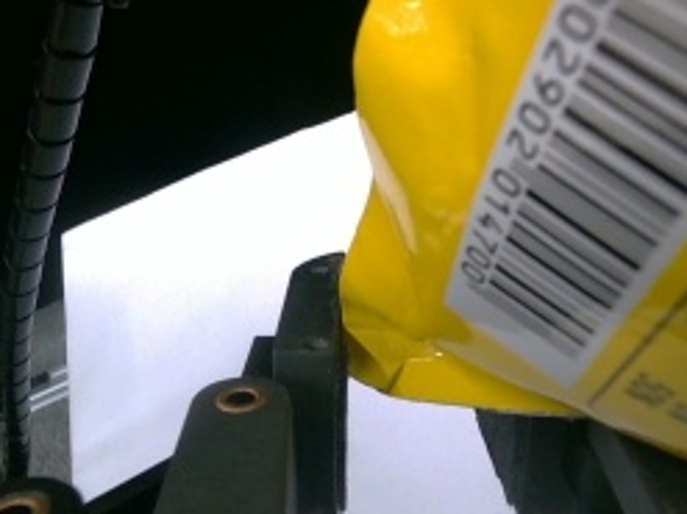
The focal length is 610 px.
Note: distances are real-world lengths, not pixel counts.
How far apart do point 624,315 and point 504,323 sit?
0.016 m

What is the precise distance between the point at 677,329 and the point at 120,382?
0.286m

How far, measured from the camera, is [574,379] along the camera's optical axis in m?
0.065

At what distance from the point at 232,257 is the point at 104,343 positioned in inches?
3.26

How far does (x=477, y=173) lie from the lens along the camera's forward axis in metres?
0.067

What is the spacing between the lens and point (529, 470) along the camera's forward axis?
0.080m

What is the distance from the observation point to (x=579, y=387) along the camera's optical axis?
62mm

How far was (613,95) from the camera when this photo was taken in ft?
0.144

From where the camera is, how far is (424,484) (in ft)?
0.728

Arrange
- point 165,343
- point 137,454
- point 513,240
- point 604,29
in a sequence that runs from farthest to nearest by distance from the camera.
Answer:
point 165,343
point 137,454
point 513,240
point 604,29

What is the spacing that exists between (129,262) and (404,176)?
1.079ft

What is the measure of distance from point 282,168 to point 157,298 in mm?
120

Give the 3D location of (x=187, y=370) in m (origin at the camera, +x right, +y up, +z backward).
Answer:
(-0.076, -0.056, -0.296)

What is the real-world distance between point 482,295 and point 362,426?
0.604 feet

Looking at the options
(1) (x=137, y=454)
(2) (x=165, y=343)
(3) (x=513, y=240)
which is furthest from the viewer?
(2) (x=165, y=343)

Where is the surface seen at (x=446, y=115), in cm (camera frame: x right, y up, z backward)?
(1.1, 1.6, -6.7)

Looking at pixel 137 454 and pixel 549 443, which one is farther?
pixel 137 454

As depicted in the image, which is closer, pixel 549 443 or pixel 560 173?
pixel 560 173

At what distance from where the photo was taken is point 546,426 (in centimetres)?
7.8

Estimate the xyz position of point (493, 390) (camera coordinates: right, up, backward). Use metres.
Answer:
(0.018, -0.016, -0.073)

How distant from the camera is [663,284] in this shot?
0.193 feet

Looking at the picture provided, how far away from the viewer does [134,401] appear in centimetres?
29.0
